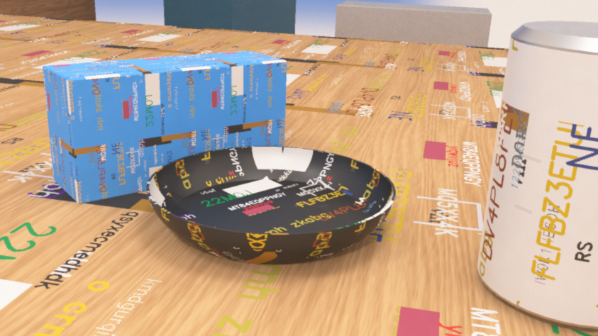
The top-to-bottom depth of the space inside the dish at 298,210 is 1.7cm.
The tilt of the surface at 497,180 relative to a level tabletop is 90 deg.
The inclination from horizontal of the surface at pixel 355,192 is 47 deg.
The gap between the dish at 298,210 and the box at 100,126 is 1.3cm.
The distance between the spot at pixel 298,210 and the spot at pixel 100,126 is 11.4cm.
